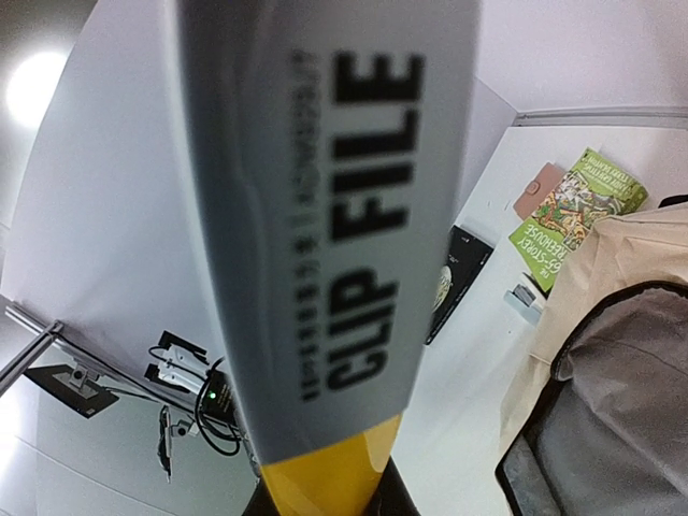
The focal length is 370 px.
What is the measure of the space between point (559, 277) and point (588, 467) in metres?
0.235

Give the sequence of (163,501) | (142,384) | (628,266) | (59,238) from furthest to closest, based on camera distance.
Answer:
(163,501) > (142,384) > (59,238) > (628,266)

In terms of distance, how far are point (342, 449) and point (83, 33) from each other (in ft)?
3.019

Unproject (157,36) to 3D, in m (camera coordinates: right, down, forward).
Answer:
(-0.372, -0.463, 0.613)

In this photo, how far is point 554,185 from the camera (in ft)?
1.685

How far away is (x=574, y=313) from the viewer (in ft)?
1.229

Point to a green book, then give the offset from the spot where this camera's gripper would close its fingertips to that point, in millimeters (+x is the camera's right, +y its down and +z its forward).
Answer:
(575, 210), offset (334, -120, 349)

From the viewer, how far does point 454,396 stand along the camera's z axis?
0.540 metres

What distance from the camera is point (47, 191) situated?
672mm

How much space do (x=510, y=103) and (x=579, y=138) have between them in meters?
0.285

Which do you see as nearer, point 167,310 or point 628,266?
point 628,266

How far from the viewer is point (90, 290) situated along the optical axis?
2.484 ft

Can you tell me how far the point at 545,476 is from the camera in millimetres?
299

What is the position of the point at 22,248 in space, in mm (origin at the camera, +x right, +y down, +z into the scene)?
(-788, -25, 697)

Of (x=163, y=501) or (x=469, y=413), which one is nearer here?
(x=469, y=413)

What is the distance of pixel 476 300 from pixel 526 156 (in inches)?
12.16

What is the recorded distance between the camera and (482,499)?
14.98 inches

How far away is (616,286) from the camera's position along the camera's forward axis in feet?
1.056
